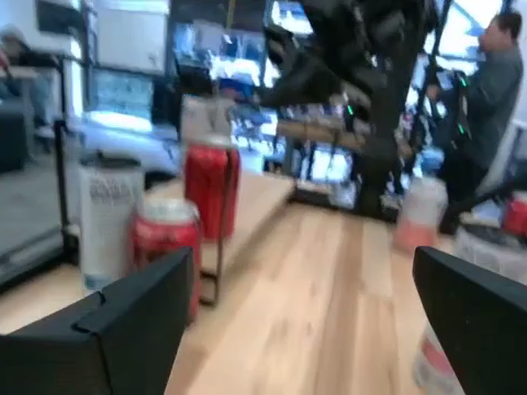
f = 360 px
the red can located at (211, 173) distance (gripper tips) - 0.293 m
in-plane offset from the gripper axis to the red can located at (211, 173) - left 0.078 m; down 0.048 m
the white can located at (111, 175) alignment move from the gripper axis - left 0.148 m; down 0.026 m
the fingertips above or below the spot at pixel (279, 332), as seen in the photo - above
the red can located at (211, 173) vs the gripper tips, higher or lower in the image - higher
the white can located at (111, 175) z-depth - 0.303 m
